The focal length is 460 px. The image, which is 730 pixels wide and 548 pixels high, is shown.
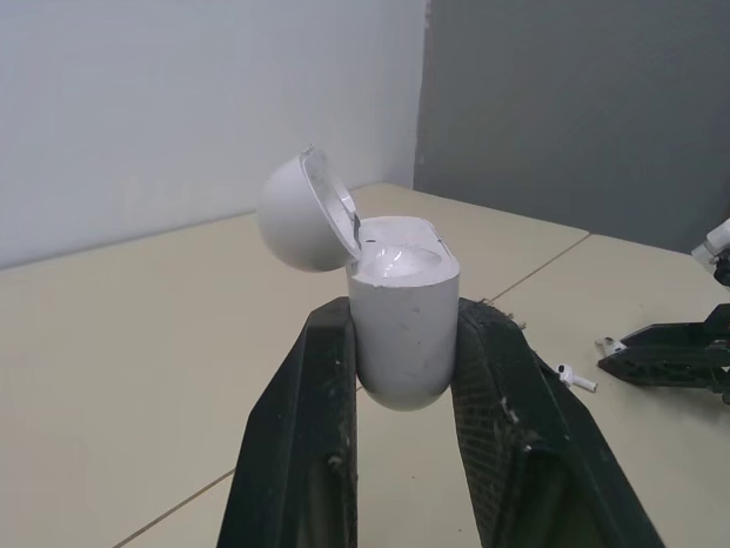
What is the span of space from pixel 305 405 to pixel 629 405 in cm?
31.3

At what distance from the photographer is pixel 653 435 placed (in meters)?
0.28

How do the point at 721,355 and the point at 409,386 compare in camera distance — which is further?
the point at 721,355

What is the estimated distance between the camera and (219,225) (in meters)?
0.64

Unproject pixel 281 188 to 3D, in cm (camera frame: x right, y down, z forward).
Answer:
(-1.4, -1.4, 7.9)

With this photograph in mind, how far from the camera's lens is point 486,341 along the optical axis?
74 mm

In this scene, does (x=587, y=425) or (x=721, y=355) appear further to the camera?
(x=721, y=355)

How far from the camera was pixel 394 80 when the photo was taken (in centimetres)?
83.1

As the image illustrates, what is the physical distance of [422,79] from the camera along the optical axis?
0.88 meters

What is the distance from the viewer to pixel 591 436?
0.06 m

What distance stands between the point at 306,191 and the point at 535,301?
0.41 m

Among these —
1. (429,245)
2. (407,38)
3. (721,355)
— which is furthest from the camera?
(407,38)

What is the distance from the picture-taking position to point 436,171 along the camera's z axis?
915 mm

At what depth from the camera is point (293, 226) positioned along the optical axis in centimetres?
8.0

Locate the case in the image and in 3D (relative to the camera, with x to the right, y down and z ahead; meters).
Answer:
(399, 302), at (0.005, 0.005, 0.075)

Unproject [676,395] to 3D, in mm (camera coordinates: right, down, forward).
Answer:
(214, 84, 315)

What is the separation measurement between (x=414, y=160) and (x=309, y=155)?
88.4cm

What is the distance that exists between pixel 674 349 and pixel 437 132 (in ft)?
2.21
